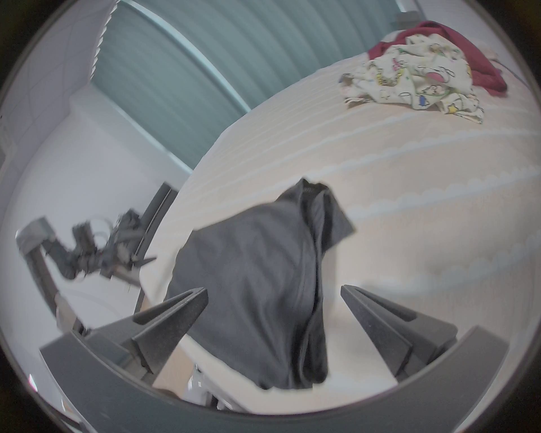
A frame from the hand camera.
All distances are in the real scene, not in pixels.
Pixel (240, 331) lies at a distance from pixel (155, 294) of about 38.1 cm.
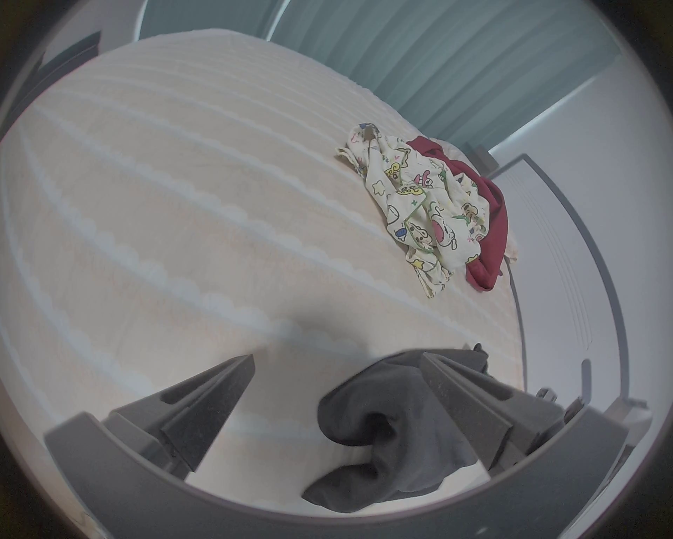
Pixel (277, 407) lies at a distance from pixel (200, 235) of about 14.8 cm.
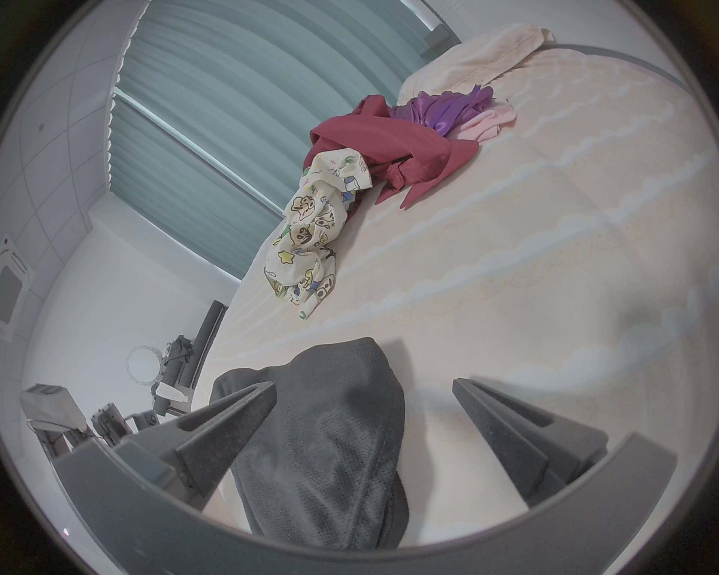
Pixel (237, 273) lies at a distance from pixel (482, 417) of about 306.3 cm.
